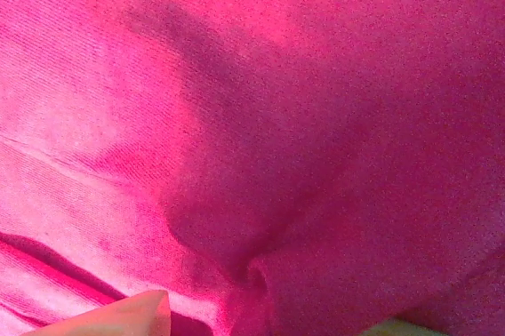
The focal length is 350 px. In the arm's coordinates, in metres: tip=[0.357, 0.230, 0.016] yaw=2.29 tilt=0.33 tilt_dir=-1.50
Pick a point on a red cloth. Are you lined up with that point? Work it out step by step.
Red cloth: pixel (262, 140)
Spot straight below the gripper: (226, 307)
Error right in the image: about 0.010 m
Error up in the image: about 0.046 m
Image right, in the arm's axes = (cos(yaw), sin(yaw)) = (cos(2.29), sin(2.29)) = (-0.659, 0.752)
Image up, in the arm's axes = (-sin(yaw), cos(yaw)) = (-0.752, -0.659)
Move = error right * image right + error up * image up = 0.010 * (-0.659, 0.752) + 0.046 * (-0.752, -0.659) = (-0.041, -0.023) m
Goal = tip + move = (0.357, 0.230) + (-0.041, -0.023) = (0.316, 0.207) m
Length of the move = sqrt((-0.041)^2 + (-0.023)^2) = 0.047 m
Lined up (within 0.02 m)? 0.047 >= 0.02, so no
